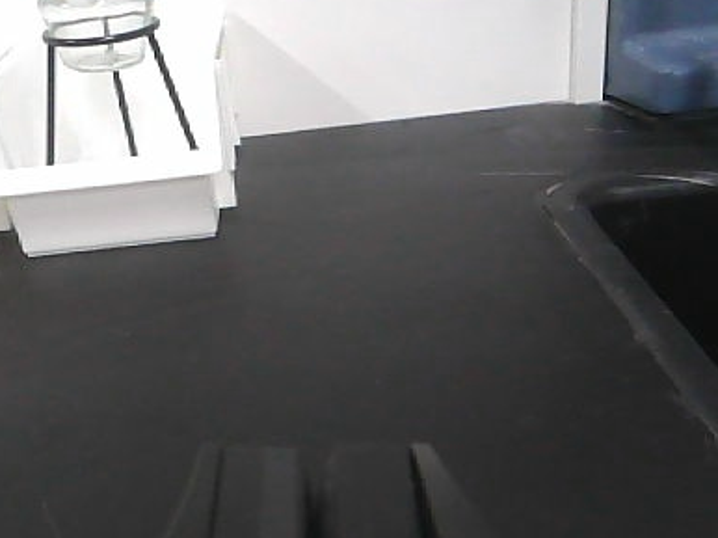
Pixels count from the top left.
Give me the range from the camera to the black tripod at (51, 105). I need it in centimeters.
60.9cm

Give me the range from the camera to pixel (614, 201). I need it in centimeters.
60.3cm

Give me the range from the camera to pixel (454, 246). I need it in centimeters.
56.4cm

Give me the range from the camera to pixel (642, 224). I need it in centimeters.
60.2cm

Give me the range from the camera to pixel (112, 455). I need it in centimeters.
40.4cm

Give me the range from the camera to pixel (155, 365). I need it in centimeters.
46.9cm

